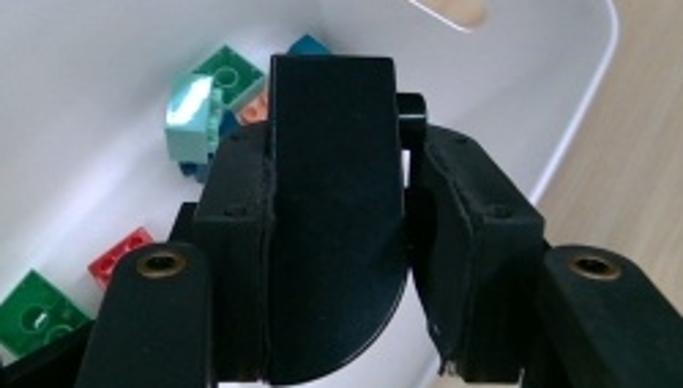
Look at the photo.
Q1. How far away does the black block seen at (x=331, y=214) sit from the point where this was shot? Answer in cm. Number only.
A1. 9.2

Q2. distance camera the pale mint brick seen at (x=195, y=118)
Answer in cm. Number only.
A2. 26.4

Q3. Next, the distance between the pale mint brick seen at (x=195, y=118) and the black block seen at (x=331, y=214). Answer in cm. Number only.
A3. 18.8

Q4. In the actual world, the surface at (x=304, y=252) is how far from the surface at (x=452, y=282)? Answer in cm. Number only.
A4. 2.2

Q5. Determine whether the surface at (x=304, y=252) is positioned farther from the camera than the surface at (x=252, y=113). Write 1 for yes and 0 for no.
A5. 0

Q6. Length of the straight line joining the surface at (x=539, y=113) and the surface at (x=293, y=143)? Answer in cm. Number only.
A6. 19.3

Q7. please estimate depth for the surface at (x=452, y=282)
Answer in cm. Number only.
A7. 8.2

Q8. How far into the scene is the surface at (x=539, y=113), counting from the camera? Answer in cm. Number only.
A8. 26.1

